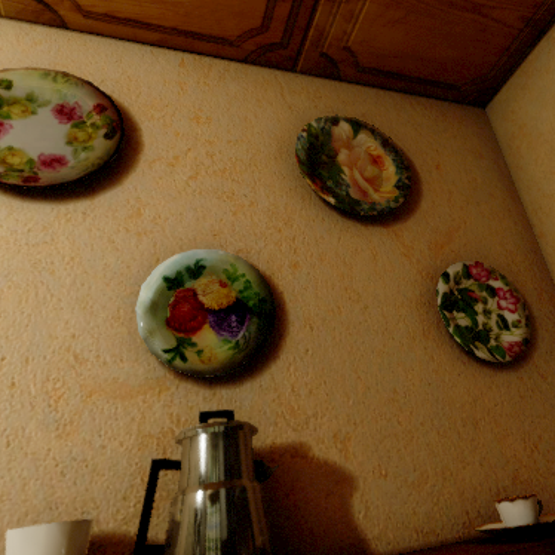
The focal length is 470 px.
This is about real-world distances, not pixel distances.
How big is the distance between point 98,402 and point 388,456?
0.61 metres

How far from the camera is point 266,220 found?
1.27 metres

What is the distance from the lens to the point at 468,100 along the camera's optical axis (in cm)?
170

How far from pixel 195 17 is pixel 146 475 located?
1.19 m

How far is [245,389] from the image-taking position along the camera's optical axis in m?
1.06

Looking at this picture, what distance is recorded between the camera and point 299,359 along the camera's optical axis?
1.12 metres

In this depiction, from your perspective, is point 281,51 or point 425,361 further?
point 281,51

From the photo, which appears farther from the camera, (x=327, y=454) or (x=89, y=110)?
(x=89, y=110)

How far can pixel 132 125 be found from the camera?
1296mm

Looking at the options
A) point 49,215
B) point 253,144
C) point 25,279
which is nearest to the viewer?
point 25,279

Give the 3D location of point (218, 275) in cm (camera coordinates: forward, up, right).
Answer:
(115, 1, -13)

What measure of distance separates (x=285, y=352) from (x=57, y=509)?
0.50m

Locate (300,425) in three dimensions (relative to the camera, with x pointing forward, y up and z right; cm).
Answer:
(106, -31, 6)

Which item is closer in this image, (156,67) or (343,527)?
(343,527)

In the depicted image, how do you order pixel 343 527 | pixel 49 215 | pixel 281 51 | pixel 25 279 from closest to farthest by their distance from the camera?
pixel 343 527 → pixel 25 279 → pixel 49 215 → pixel 281 51

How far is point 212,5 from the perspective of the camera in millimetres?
1324

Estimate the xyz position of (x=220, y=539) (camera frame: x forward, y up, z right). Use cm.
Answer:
(75, -38, -8)

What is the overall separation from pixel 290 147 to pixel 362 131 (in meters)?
0.25

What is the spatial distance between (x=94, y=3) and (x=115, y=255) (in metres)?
0.74

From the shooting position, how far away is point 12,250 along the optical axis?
1081 millimetres

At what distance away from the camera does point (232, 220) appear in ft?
4.07

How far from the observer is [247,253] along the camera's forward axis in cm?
121

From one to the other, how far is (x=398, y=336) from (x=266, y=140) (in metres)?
0.68
